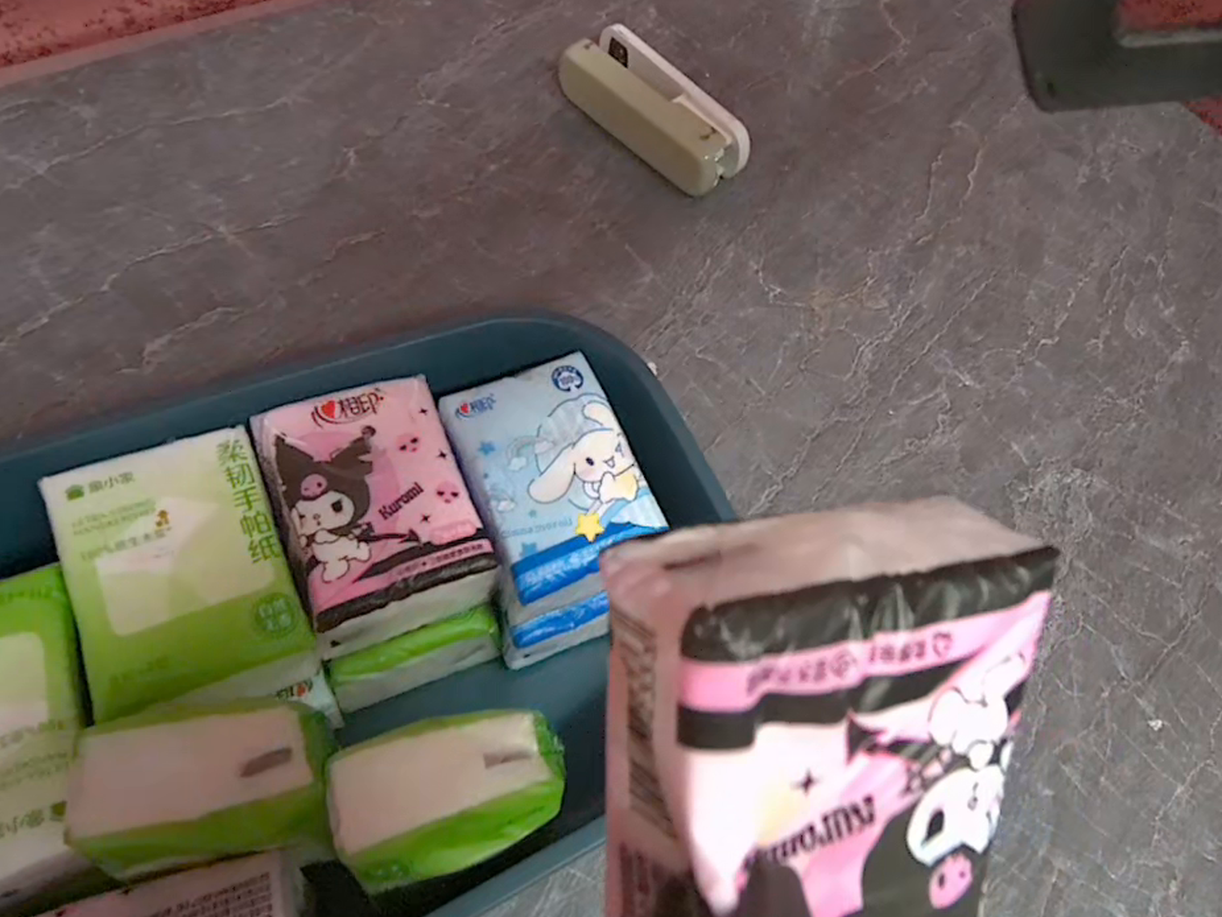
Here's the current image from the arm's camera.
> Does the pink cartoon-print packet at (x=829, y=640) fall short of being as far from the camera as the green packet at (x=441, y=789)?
yes
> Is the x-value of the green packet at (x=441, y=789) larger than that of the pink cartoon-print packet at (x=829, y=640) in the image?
no
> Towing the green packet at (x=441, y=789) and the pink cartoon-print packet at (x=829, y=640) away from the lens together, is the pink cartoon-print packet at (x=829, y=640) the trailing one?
yes
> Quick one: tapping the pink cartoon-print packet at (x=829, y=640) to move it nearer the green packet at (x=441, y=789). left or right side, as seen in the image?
right
